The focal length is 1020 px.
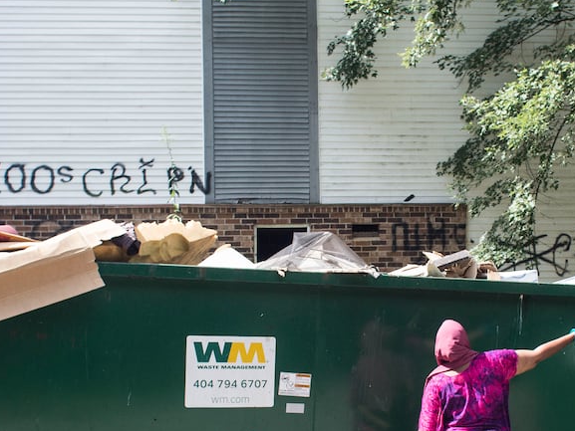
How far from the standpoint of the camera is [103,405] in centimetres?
481

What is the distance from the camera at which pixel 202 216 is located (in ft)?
40.1

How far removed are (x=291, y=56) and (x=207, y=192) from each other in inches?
74.5

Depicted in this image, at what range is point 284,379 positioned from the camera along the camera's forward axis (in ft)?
16.3

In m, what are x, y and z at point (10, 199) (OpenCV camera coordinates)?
(-3.12, -0.15, 12.19)

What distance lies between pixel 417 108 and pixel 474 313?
7269mm

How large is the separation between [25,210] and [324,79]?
3.75 metres

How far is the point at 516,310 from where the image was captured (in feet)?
17.2

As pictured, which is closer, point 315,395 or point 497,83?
point 315,395

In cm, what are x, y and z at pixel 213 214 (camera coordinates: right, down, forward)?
(-85, 0, 1225)

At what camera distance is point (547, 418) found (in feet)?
17.1

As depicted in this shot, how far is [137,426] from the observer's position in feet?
15.9

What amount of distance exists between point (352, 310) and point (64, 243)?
55.1 inches

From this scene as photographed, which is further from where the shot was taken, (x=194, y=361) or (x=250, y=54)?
(x=250, y=54)

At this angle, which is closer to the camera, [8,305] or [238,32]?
[8,305]

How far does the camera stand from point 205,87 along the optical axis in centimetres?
1235

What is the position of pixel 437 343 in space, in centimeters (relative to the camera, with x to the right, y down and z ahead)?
(71, 60, 474)

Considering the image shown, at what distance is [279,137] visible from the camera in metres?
12.3

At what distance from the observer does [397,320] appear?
5.11 meters

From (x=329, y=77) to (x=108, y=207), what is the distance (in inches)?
117

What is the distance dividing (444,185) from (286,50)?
2.45 m
